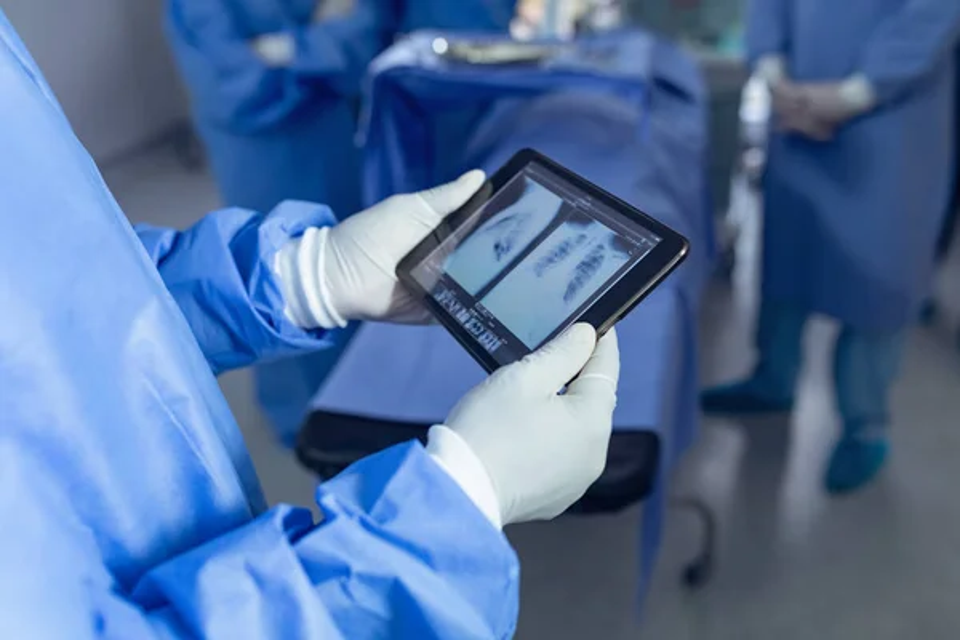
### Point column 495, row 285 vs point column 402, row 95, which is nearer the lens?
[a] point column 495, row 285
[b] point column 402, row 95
a

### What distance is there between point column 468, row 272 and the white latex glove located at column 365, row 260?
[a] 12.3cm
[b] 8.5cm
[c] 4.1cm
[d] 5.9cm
b

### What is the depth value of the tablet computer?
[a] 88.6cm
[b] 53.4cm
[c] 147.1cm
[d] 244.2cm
a

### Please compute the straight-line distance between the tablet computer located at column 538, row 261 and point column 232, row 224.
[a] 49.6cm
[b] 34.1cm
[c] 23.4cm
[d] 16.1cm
c

